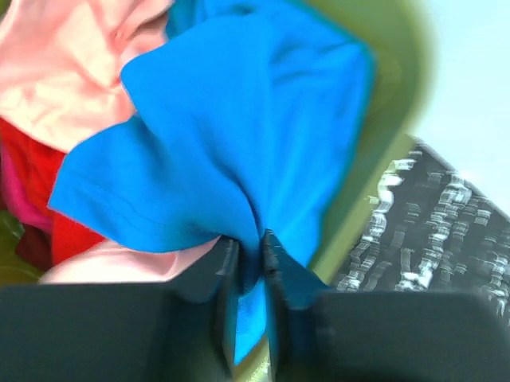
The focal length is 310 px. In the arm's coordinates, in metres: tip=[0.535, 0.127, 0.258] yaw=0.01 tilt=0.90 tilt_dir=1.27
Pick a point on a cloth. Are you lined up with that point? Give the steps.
Cloth: pixel (66, 49)
Spot straight below the gripper: (183, 204)
Gap right in the picture ≈ -0.094 m
Gap up in the picture ≈ 0.109 m
Picture right, in the arm's axes = (cos(yaw), sin(yaw)) = (cos(0.01), sin(0.01)) = (1.000, 0.010)
Picture up, in the arm's axes = (-sin(yaw), cos(yaw)) = (-0.010, 1.000)
Move = gap right × picture right + gap up × picture up = -0.094 × (1.000, 0.010) + 0.109 × (-0.010, 1.000) = (-0.095, 0.108) m
Target = tip + move = (0.535, 0.127) + (-0.095, 0.108) = (0.440, 0.235) m
Length of the move = √((-0.095)² + 0.108²) = 0.144 m
Lined up (within 0.02 m)? 0.144 ≥ 0.02, so no
